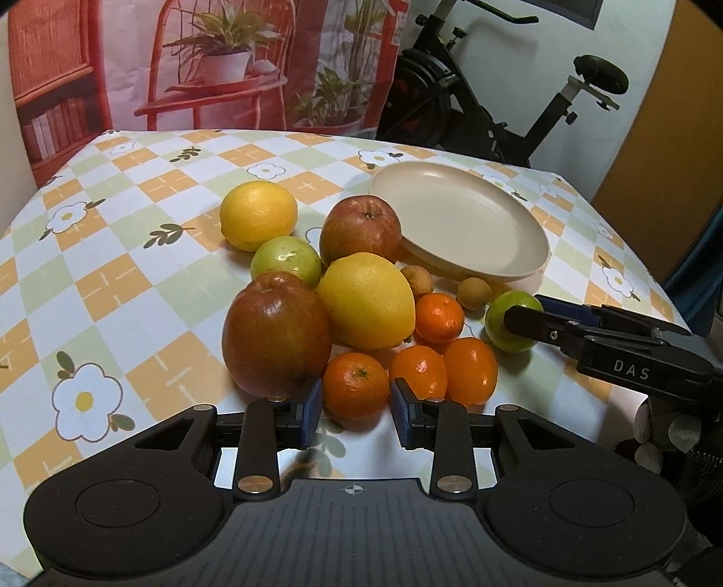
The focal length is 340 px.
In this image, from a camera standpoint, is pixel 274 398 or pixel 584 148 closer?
pixel 274 398

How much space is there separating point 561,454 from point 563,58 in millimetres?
1540

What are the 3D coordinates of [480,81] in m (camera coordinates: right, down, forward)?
(0.562, -1.003, 1.198)

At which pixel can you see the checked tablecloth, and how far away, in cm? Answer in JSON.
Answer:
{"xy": [135, 252], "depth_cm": 24.1}

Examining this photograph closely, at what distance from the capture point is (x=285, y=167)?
1.205ft

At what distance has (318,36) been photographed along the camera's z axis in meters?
0.773

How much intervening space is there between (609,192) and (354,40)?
35.94 inches

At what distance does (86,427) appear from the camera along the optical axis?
0.145 meters

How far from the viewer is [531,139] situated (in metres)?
0.983

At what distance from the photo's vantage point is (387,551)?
0.143 feet

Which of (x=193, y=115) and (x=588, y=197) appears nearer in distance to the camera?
(x=193, y=115)

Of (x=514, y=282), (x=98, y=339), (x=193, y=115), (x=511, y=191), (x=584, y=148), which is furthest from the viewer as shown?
(x=584, y=148)

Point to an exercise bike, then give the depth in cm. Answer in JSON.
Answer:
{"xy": [468, 102], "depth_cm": 106.4}

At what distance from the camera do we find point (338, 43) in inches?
33.16

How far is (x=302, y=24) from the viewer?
0.705 meters

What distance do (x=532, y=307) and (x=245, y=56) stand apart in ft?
2.941

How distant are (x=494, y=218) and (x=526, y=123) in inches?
47.25

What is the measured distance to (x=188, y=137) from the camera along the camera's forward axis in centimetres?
39.9

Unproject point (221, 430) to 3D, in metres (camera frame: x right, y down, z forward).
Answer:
(-0.041, 0.038, 0.093)

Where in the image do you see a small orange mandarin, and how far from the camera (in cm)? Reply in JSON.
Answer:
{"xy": [355, 385], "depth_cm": 16.8}
